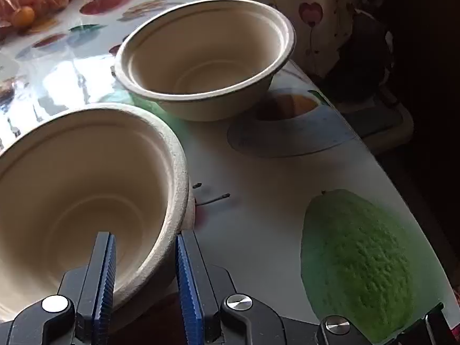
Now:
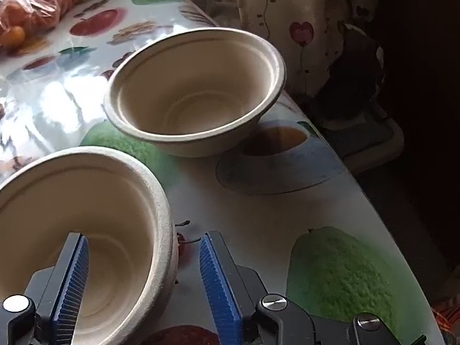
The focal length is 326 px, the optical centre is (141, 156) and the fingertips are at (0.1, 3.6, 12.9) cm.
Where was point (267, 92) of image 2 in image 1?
[277, 56]
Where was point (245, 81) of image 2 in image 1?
[255, 48]
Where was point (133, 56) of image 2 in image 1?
[144, 25]
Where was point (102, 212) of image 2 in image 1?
[113, 170]
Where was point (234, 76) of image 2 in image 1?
[244, 44]
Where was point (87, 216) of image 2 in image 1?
[97, 175]
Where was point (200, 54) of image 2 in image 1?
[210, 24]
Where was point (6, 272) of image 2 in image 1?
[12, 236]
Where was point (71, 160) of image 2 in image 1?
[81, 119]
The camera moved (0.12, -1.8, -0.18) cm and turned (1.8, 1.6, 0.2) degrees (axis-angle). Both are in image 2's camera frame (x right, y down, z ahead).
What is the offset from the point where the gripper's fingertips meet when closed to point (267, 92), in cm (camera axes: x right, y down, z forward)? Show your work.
Same point in image 1: (277, 56)
Lens distortion: too large to triangulate
Depth ≈ 20.8 cm
Right of the camera ≈ 8.6 cm
Down from the camera ≈ -4.4 cm
From the fingertips = (right, down, depth) - fingertips = (8.6, -4.4, 20.8) - (0.1, 3.6, 12.9) = (8.5, -8.0, 7.9) cm
Between the fingers? no
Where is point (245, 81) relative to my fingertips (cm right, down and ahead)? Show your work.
Same point in image 1: (255, 48)
Lens distortion: too large to triangulate
Depth ≈ 24.5 cm
Right of the camera ≈ 8.3 cm
Down from the camera ≈ -6.0 cm
From the fingertips = (right, down, depth) - fingertips = (8.3, -6.0, 24.5) - (0.1, 3.6, 12.9) = (8.2, -9.6, 11.6) cm
Between the fingers? no
